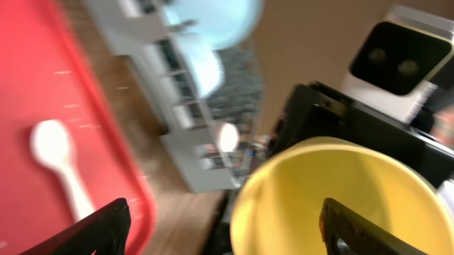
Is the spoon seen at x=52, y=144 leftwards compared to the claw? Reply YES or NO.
YES

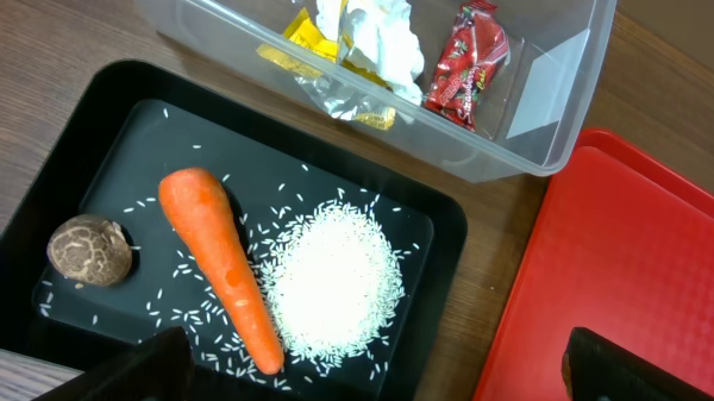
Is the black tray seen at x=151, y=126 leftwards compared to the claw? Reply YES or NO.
YES

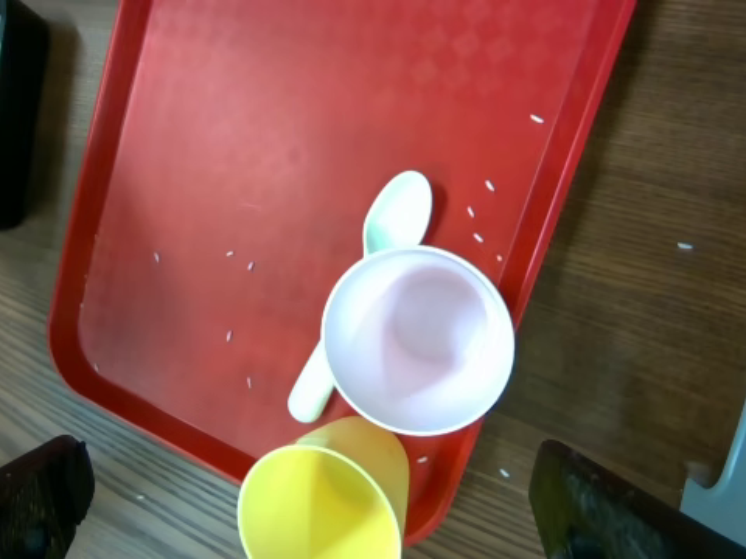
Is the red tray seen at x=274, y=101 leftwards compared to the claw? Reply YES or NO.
YES

